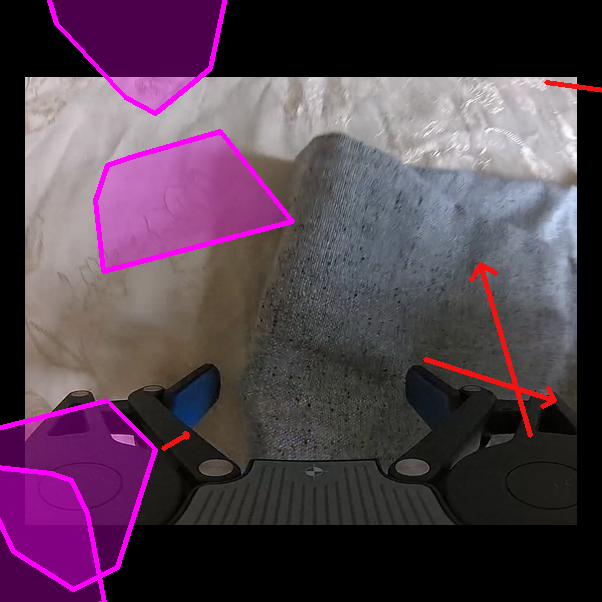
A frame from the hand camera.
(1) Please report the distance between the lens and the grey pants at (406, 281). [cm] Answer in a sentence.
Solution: I'd estimate 14.3 centimeters.
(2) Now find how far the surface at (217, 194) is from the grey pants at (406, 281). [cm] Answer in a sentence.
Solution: I'd say 10.6 centimeters.
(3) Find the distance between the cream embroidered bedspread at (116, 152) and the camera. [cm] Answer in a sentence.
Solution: Its depth is about 16.7 centimeters.
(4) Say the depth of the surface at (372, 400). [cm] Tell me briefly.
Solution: Roughly 13.0 centimeters.
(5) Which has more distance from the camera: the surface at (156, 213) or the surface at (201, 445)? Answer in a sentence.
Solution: The surface at (156, 213) is deeper.
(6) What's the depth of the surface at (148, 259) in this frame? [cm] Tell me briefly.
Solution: Roughly 15.5 centimeters from the viewpoint.
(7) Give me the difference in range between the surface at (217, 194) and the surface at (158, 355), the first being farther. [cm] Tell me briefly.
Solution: Something like 2.3 centimeters.
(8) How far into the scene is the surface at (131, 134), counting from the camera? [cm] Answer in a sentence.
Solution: Its depth is about 17.1 centimeters.
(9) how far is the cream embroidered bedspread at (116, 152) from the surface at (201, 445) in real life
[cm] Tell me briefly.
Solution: Just about 18.3 centimeters.
